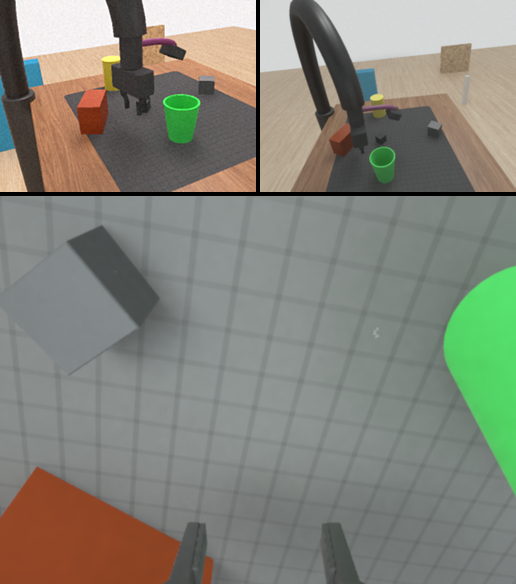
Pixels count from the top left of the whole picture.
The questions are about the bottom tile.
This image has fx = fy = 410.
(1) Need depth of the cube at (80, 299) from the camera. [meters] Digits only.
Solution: 0.111
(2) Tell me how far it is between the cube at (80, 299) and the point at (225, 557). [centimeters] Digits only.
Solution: 14.5
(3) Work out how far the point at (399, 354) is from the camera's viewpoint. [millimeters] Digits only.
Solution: 149
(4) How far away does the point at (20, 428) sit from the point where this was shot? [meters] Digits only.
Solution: 0.166
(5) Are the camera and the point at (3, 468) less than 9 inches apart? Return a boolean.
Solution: True
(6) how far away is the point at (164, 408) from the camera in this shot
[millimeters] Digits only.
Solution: 161
